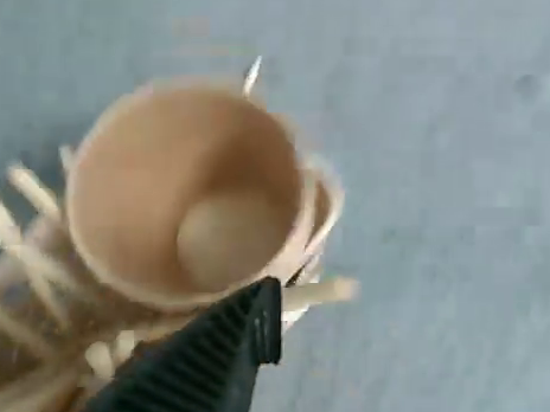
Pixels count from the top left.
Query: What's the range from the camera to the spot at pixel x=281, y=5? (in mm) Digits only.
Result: 408
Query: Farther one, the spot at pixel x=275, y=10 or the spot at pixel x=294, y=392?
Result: spot at pixel x=275, y=10
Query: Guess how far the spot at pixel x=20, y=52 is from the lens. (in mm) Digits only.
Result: 393
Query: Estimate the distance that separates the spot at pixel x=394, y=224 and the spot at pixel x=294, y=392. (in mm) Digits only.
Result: 119
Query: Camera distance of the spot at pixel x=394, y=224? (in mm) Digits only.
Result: 341
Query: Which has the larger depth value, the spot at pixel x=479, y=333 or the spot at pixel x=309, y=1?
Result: spot at pixel x=309, y=1
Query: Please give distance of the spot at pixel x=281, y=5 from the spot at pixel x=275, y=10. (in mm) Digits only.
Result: 6
